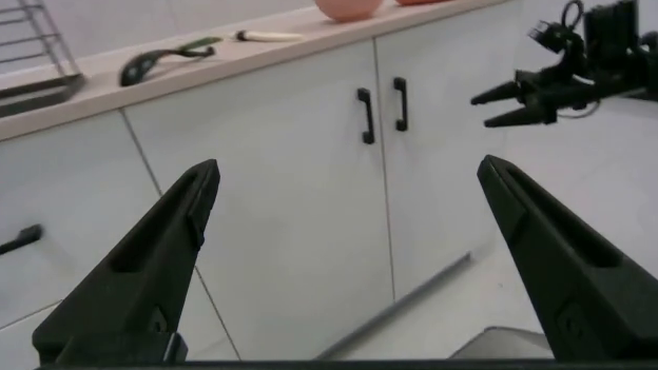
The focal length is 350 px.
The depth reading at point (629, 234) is 44.1 inches.
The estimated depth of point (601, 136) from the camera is 64.3 inches.
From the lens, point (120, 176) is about 17.6 inches away.
